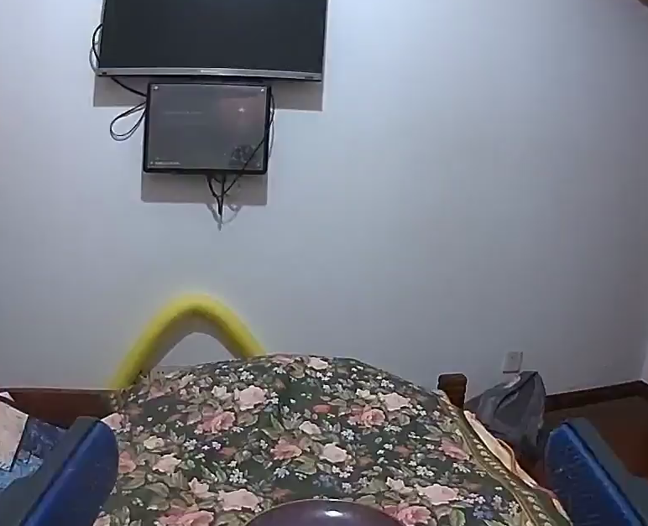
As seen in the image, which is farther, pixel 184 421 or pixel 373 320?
pixel 373 320

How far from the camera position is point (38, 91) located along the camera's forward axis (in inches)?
57.82

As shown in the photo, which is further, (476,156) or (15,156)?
(476,156)

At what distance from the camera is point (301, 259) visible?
5.745 feet

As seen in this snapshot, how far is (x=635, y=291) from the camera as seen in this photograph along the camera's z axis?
6.951ft

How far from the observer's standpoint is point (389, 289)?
6.031 ft

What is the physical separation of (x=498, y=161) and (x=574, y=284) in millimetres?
654

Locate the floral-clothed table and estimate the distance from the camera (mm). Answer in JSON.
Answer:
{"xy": [299, 456], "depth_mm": 697}

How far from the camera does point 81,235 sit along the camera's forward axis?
1.575 metres

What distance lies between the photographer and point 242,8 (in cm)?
150.9

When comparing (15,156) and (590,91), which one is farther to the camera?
(590,91)

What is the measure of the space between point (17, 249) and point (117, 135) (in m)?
0.519

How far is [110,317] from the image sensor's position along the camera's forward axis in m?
1.637

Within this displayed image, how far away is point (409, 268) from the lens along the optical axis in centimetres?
184.0

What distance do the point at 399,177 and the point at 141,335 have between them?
1.044m

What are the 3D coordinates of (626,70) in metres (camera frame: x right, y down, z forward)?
(1.349, -0.871, 1.913)

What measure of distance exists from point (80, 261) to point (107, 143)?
40.1 centimetres

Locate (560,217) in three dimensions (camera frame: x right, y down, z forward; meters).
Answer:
(0.962, -0.189, 1.949)
